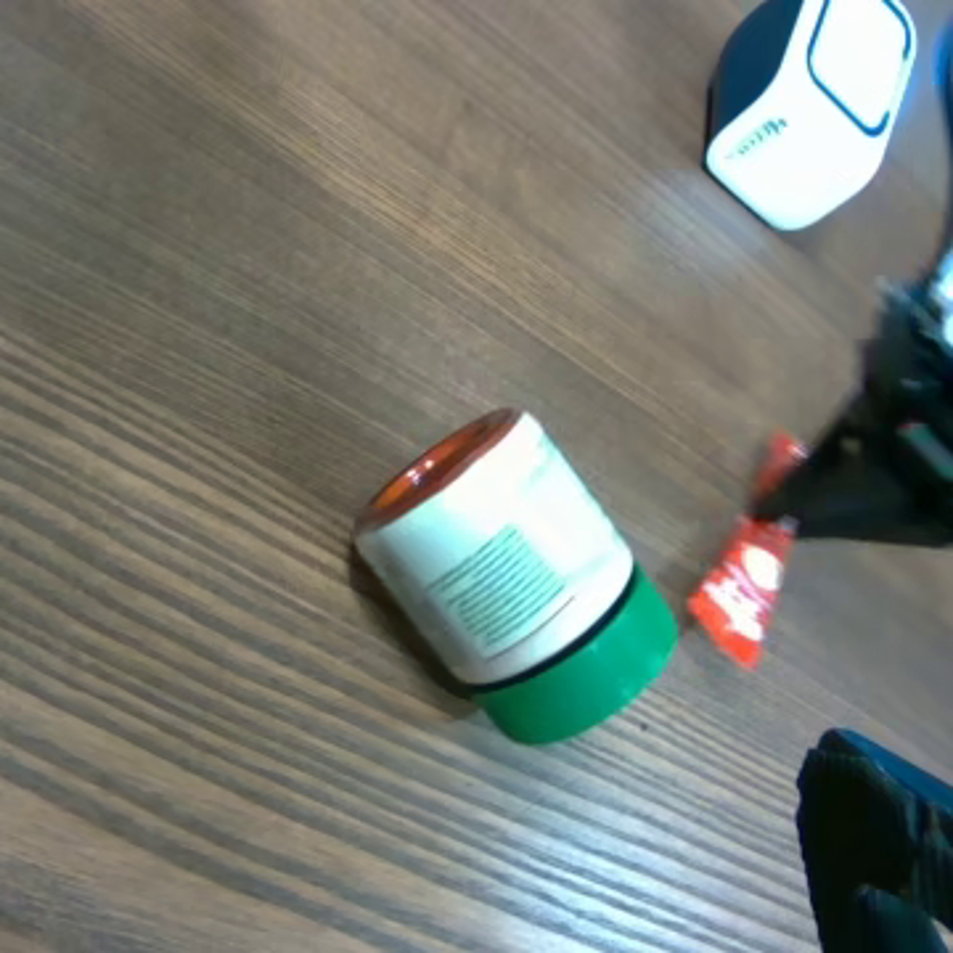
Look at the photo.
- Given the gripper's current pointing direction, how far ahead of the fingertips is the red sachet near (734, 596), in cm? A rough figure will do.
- 23 cm
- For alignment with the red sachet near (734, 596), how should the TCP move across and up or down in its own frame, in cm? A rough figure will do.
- right by 15 cm, down by 13 cm
